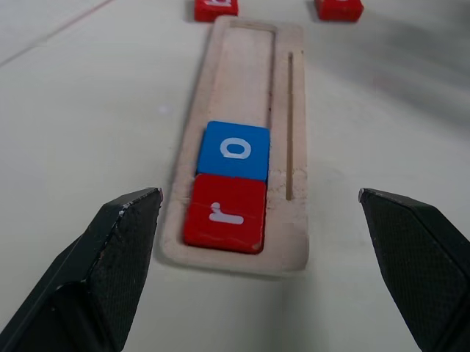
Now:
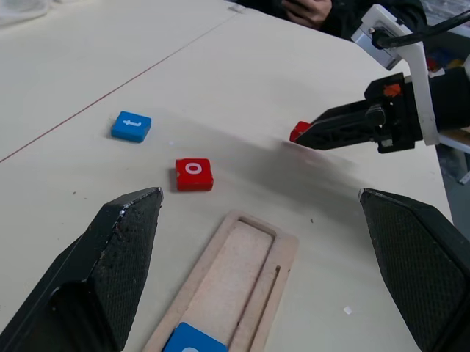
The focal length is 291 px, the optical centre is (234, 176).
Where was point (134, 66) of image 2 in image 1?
out of view
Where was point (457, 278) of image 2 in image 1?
on the gripper
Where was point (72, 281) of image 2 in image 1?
on the gripper
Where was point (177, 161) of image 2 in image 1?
out of view
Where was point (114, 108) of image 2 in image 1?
out of view
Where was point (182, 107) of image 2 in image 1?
out of view
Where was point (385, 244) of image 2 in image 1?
on the gripper
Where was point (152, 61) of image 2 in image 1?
out of view
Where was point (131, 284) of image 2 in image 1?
on the gripper
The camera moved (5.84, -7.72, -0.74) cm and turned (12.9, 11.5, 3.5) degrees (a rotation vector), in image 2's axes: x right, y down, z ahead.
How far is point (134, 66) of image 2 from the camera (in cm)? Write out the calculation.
Match in image 1: out of view, so can't triangulate
Depth ≈ 35.1 cm
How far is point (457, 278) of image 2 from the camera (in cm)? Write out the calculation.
Match in image 1: it moves with the camera, so can't triangulate
Depth ≈ 5.8 cm
